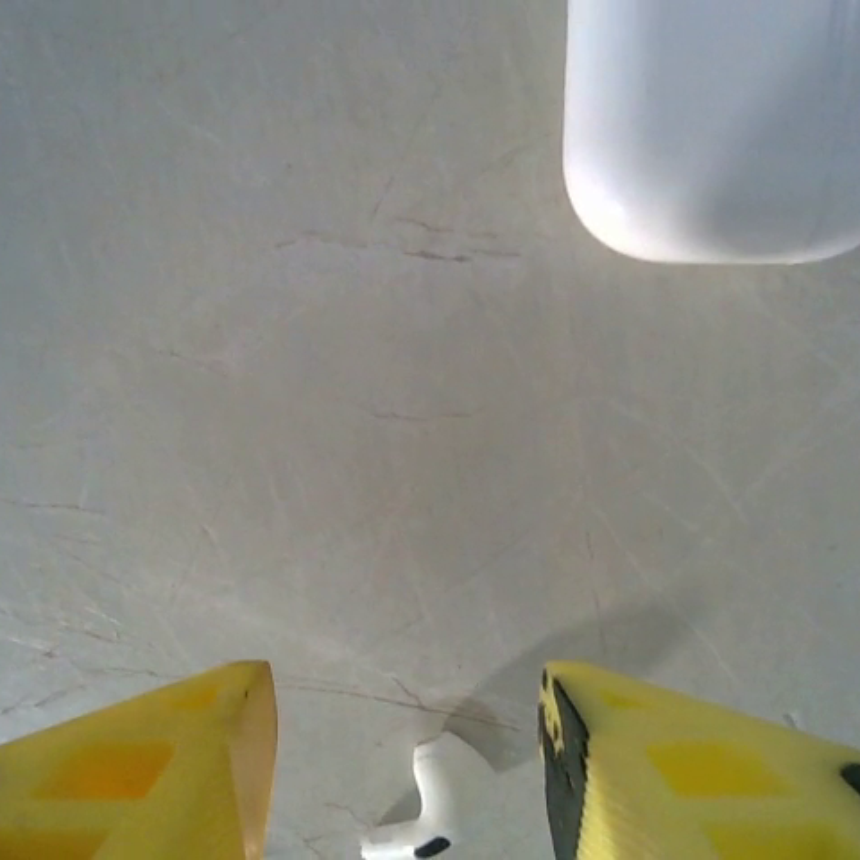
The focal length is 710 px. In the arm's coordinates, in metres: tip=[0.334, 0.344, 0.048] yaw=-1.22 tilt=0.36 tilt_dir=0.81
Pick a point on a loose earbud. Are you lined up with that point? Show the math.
Loose earbud: pixel (436, 789)
Where the gripper would land: (434, 604)
Gap right in the picture ≈ 0.000 m
Gap up in the picture ≈ -0.037 m
Picture right, in the arm's axes = (cos(yaw), sin(yaw)) = (cos(-1.22), sin(-1.22)) = (0.344, -0.939)
Picture up, in the arm's axes = (-sin(yaw), cos(yaw)) = (0.939, 0.344)
Move = gap right × picture right + gap up × picture up = 0.000 × (0.344, -0.939) + (-0.037) × (0.939, 0.344) = (-0.035, -0.013) m
Target = tip + move = (0.334, 0.344) + (-0.035, -0.013) = (0.299, 0.331) m
Distance to move = √((-0.035)² + (-0.013)²) = 0.037 m
Lined up (within 0.02 m)? 0.037 ≥ 0.02, so no
